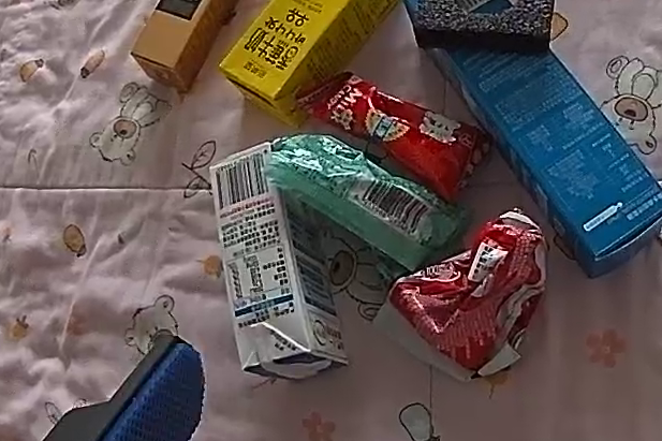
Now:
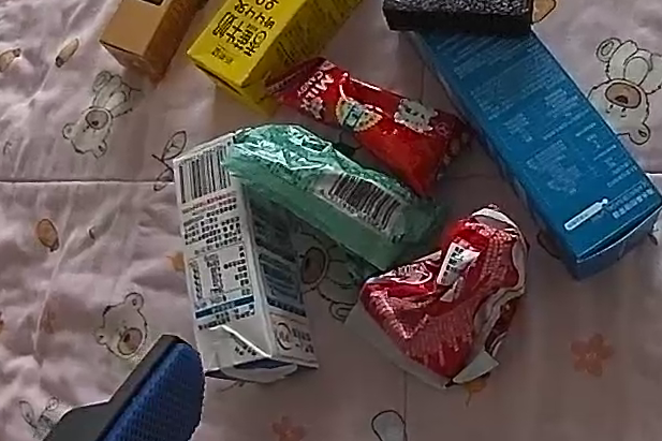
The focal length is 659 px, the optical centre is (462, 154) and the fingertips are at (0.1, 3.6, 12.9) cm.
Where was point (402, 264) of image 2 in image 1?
[431, 264]
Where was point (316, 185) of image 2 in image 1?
[351, 191]
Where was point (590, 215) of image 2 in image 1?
[606, 217]
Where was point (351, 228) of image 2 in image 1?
[383, 231]
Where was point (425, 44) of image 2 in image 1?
[451, 61]
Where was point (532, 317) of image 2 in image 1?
[550, 313]
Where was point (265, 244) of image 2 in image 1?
[299, 246]
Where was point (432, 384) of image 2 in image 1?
[458, 377]
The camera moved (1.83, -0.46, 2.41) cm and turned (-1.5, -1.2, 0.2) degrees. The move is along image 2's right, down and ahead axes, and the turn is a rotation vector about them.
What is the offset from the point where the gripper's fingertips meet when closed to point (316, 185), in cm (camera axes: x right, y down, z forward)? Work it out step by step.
Match in image 1: (351, 191)
Lens distortion: small
Without the rotation = (351, 191) rotated by (1.5, 1.2, -0.2) degrees = (365, 174)
Shift in x = 365 − 316 = 49 px
Pixels from centre = 365 − 462 = -97 px
Depth = (focal length × move right − pixels from centre × move ahead) / shift = (659 × 1.83 − (-97) × 2.41) / 49 = (1205.97 − (-233.77)) / 49 = 1439.74 / 49 = 29.4 cm
Right of the camera = (x − centre x) × depth / focal length = (316 − 462) × 29.4 / 659 = -6.5 cm
Down from the camera = (y − centre y) × depth / focal length = (185 − 154) × 29.4 / 659 = 1.4 cm
Offset = (right, down, depth) − fingertips = (-6.5, 1.4, 29.4) − (0.1, 3.6, 12.9) = (-6.6, -2.2, 16.5) cm
If I closed now, would that point be between the fingertips? no
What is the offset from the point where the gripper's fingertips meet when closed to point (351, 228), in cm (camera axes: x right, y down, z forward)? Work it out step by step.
Match in image 1: (383, 231)
Lens distortion: small
Without the rotation = (383, 231) rotated by (1.5, 1.2, -0.2) degrees = (397, 214)
Shift in x = 397 − 351 = 46 px
Pixels from centre = 397 − 462 = -65 px
Depth = (focal length × move right − pixels from centre × move ahead) / shift = (659 × 1.83 − (-65) × 2.41) / 46 = (1205.97 − (-156.65)) / 46 = 1362.62 / 46 = 29.6 cm
Right of the camera = (x − centre x) × depth / focal length = (351 − 462) × 29.6 / 659 = -5.0 cm
Down from the camera = (y − centre y) × depth / focal length = (228 − 154) × 29.6 / 659 = 3.3 cm
Offset = (right, down, depth) − fingertips = (-5.0, 3.3, 29.6) − (0.1, 3.6, 12.9) = (-5.1, -0.3, 16.7) cm
If I closed now, would that point be between the fingertips? no
